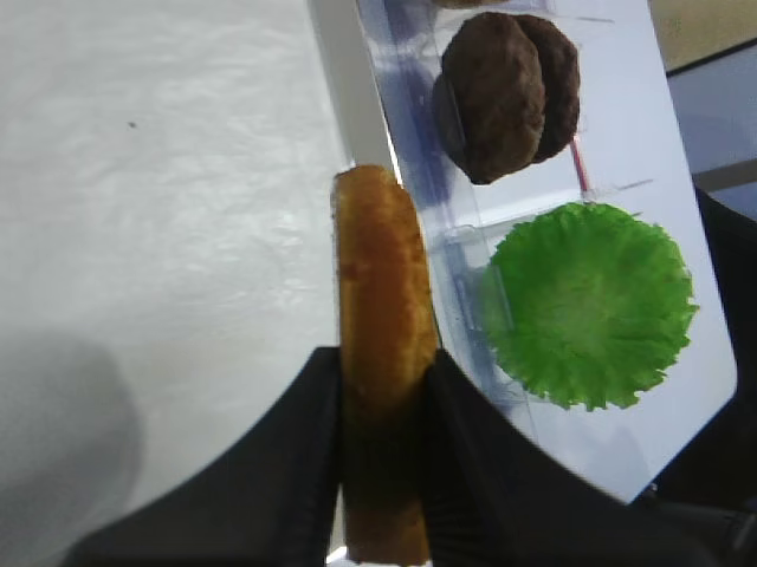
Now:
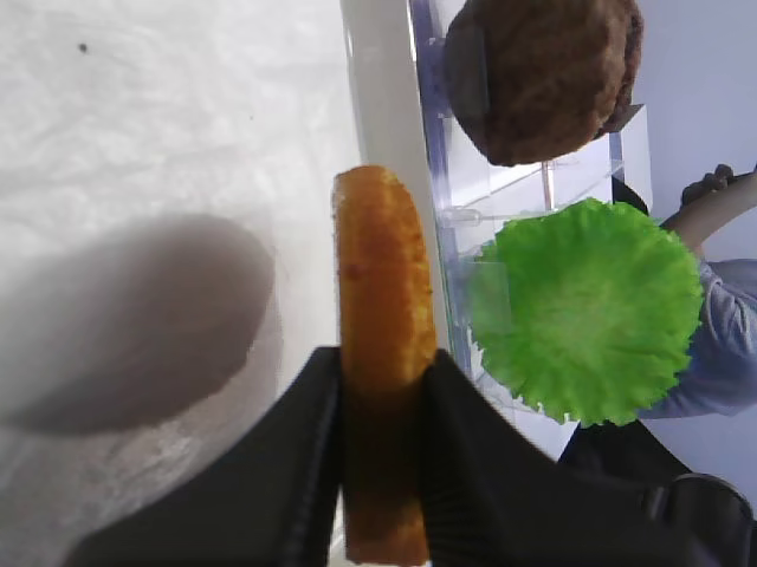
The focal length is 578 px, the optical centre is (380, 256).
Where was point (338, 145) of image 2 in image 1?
[330, 176]
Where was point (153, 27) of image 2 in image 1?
[180, 105]
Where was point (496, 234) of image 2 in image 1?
[495, 246]
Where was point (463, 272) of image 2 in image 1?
[472, 281]
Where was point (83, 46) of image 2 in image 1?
[132, 124]
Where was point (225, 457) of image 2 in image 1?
on the gripper
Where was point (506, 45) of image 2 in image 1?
[467, 90]
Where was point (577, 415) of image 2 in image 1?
[581, 401]
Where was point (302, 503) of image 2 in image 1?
on the gripper
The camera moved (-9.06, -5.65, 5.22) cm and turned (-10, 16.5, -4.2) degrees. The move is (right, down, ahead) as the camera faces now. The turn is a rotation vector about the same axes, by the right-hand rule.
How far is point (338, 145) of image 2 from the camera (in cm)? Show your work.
In image 1: (330, 176)
Lens distortion: small
With the camera's turn undone = (330, 176) rotated by (10, -16.5, 4.2) degrees = (157, 49)
Parallax in x = 157 - 338 = -181 px
Pixels from centre = 157 - 380 = -223 px
Depth = (focal length · move right - pixels from centre · move ahead) / parallax = (578 · (-9.06) - (-223) · 5.22) / (-181) = (-5236.68 - (-1164.06)) / (-181) = -4072.62 / (-181) = 22.5 cm
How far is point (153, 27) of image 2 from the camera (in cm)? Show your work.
In image 1: (180, 105)
Lens distortion: small
With the camera's turn undone = (180, 105) rotated by (10, -16.5, 4.2) degrees = (-39, -71)
Parallax in x = -39 - 153 = -192 px
Pixels from centre = -39 - 380 = -419 px
Depth = (focal length · move right - pixels from centre · move ahead) / parallax = (578 · (-9.06) - (-419) · 5.22) / (-192) = (-5236.68 - (-2187.18)) / (-192) = -3049.5 / (-192) = 15.9 cm
